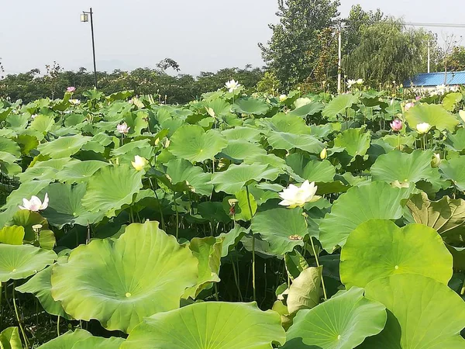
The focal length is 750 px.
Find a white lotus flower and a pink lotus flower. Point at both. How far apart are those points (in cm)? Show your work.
White lotus flower: pixel (299, 195), depth ≈ 377.8 cm
Pink lotus flower: pixel (35, 203), depth ≈ 432.4 cm
Difference in the image plane ≈ 147.5 cm
Depth difference = 432.4 - 377.8 = 54.6 cm
Total distance = √(difference in the image plane² + depth difference²) = √(147.5² + 54.6²) = 157.3 cm
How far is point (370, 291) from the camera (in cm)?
305.9
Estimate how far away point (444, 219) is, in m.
3.737
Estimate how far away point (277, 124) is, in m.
6.236
